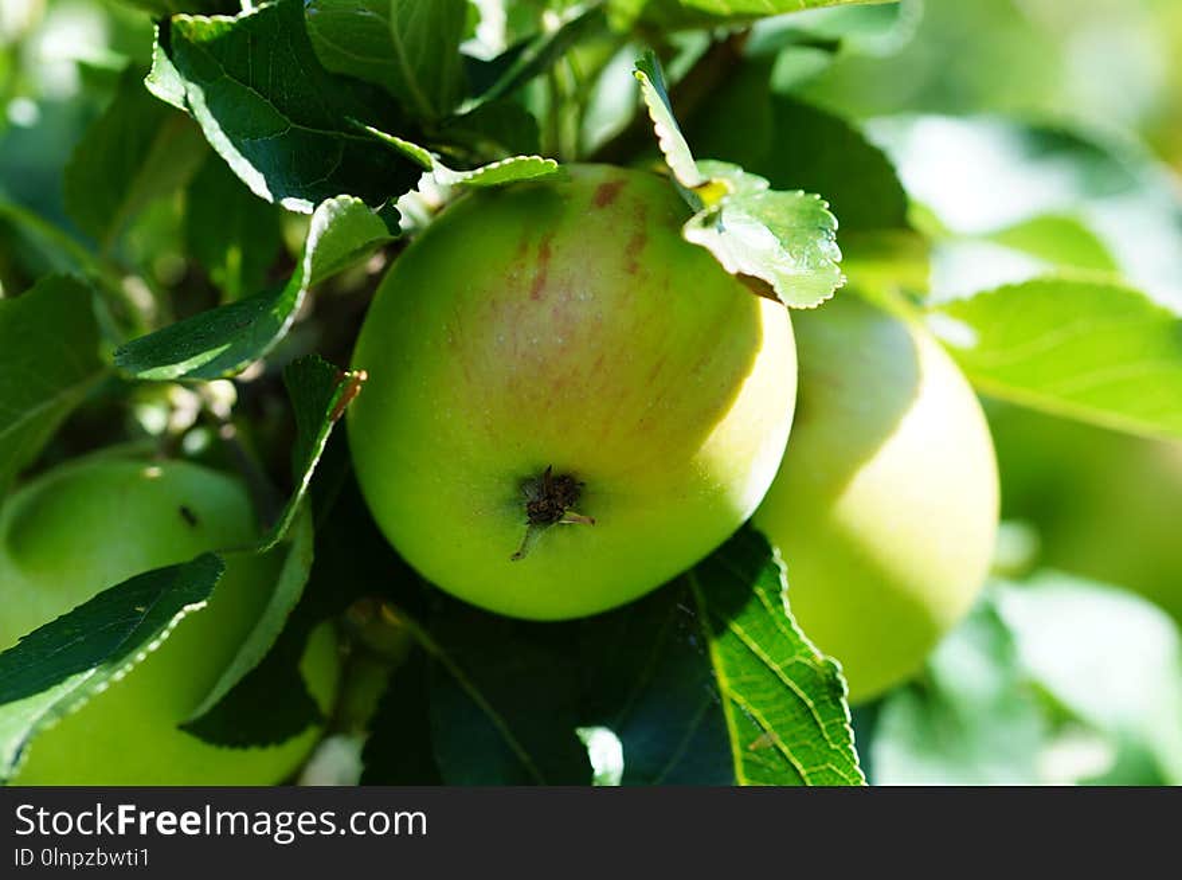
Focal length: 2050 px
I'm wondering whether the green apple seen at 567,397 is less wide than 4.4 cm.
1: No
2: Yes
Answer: 1
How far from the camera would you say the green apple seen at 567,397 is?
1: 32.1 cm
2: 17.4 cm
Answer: 1
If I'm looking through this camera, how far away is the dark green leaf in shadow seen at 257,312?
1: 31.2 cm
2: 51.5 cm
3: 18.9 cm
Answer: 1
